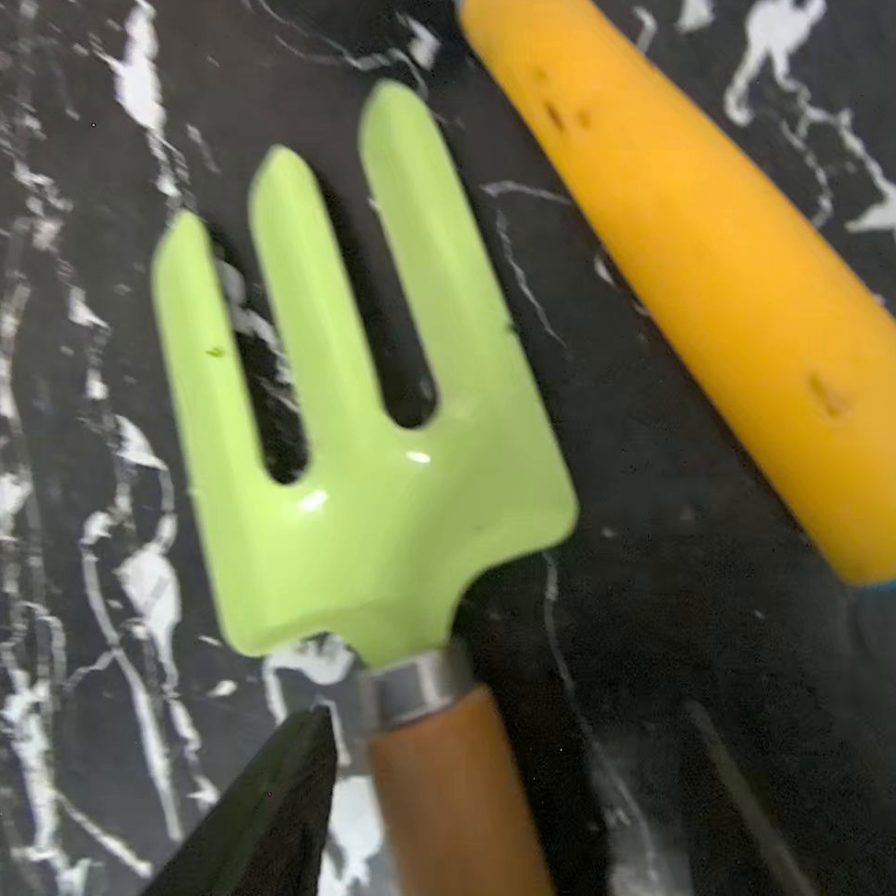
shift to point the fingers at the green fork at (351,549) = Left 2.8 centimeters, then up 1.3 centimeters.
jaw tips to the green fork at (351,549) forward along the approach axis = 2.5 centimeters.
